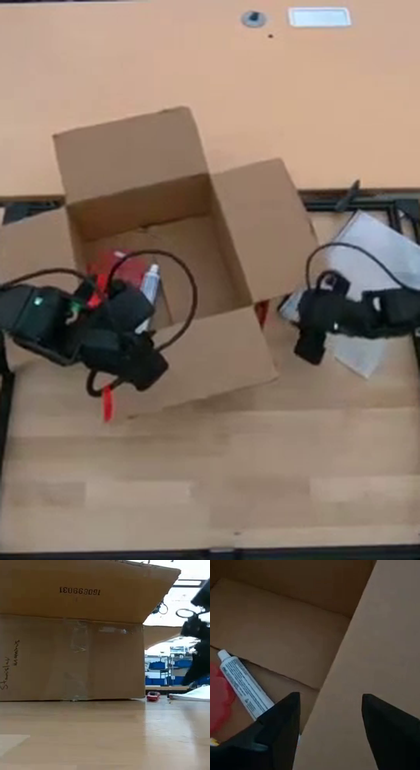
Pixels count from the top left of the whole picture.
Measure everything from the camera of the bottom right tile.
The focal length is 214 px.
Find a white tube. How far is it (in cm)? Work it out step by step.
Position in the image: (242, 684)
Opposite edges: (233, 689), (251, 675)
Size in pixels = sqrt((251 - 233)**2 + (689 - 675)**2) = 23 px
Physical size ~ 3.5 cm
Depth = focal length * physical size / size in pixels = 214 * 3.5 / 23 = 32.6 cm
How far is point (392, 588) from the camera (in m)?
0.214
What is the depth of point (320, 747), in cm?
17.5
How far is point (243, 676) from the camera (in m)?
0.331
